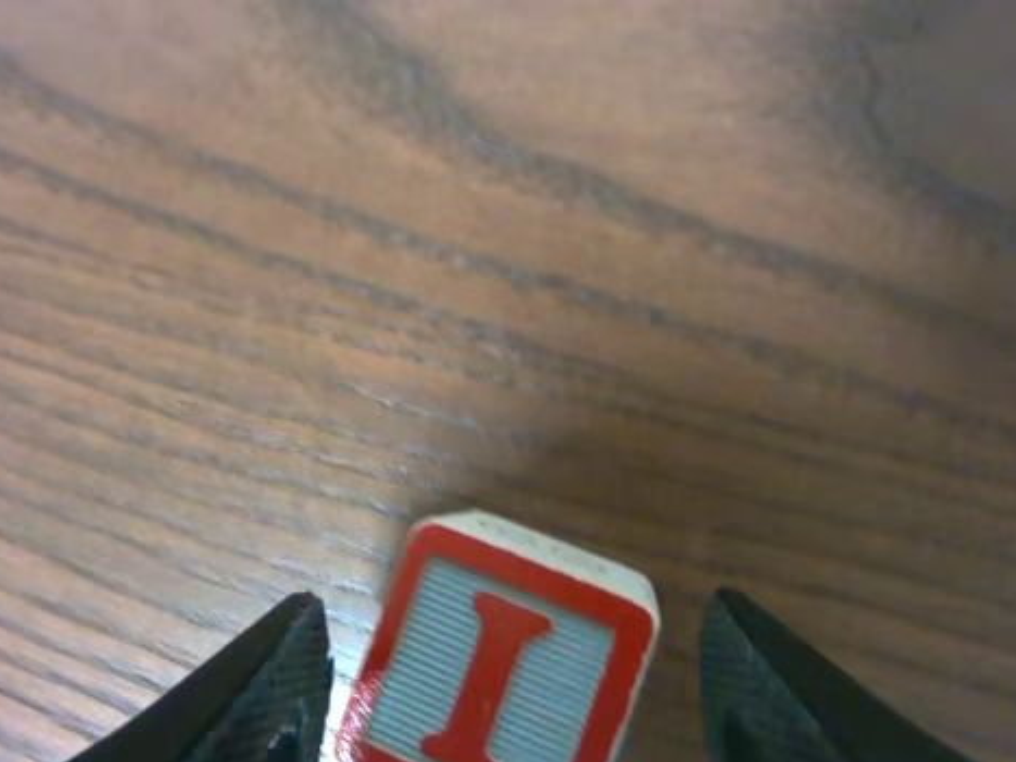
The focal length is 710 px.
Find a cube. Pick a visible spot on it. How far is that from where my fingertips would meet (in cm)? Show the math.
Where the fingertips would meet: pixel (502, 647), depth ≈ 9.5 cm
Cube: pixel (494, 693), depth ≈ 7.6 cm
Ahead = object depth - fingertip depth = 7.6 - 9.5 = -1.9 cm
Right of the fingertips ≈ -0.1 cm
Down from the fingertips ≈ -0.2 cm
Distance = √(ahead² + right² + down²) = √((-1.9)² + (-0.1)² + (-0.2)²) = 1.9 cm
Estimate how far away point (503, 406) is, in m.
0.114
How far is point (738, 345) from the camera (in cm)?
10.9
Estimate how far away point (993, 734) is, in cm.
9.5
